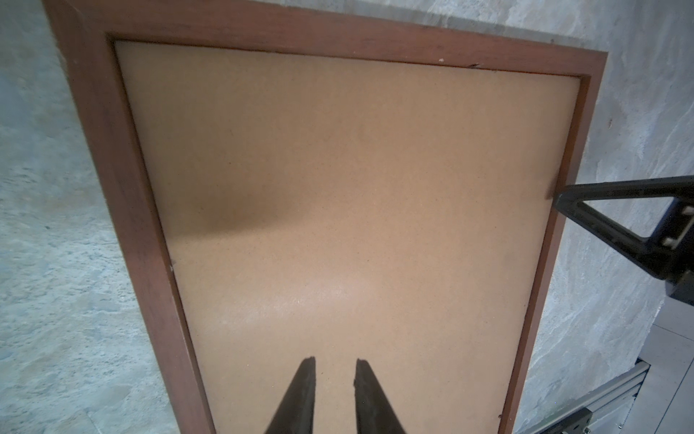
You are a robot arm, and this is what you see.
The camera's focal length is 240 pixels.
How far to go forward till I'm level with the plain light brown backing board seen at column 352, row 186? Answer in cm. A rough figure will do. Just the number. 8
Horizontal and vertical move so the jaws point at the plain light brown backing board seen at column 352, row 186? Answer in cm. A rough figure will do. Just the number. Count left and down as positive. -1, -4
